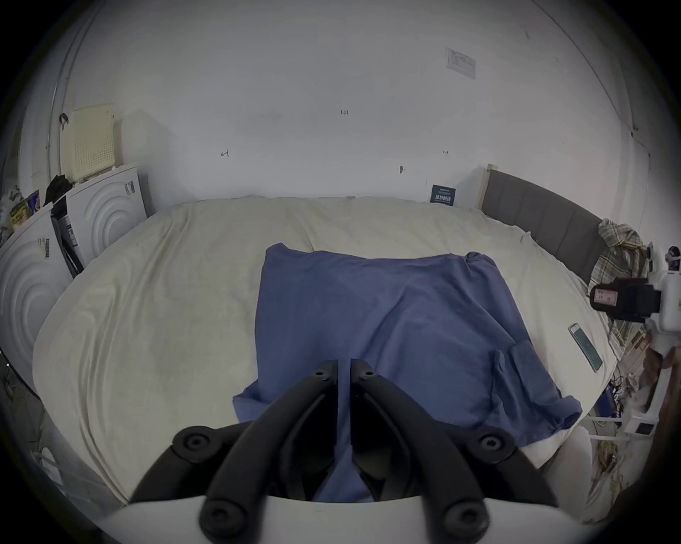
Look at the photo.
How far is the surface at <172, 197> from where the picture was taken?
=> 0.931m.
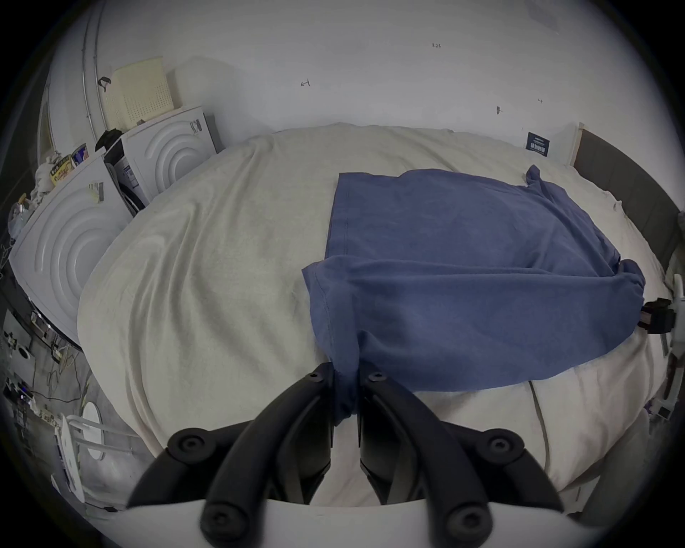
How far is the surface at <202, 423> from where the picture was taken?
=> 0.113m.
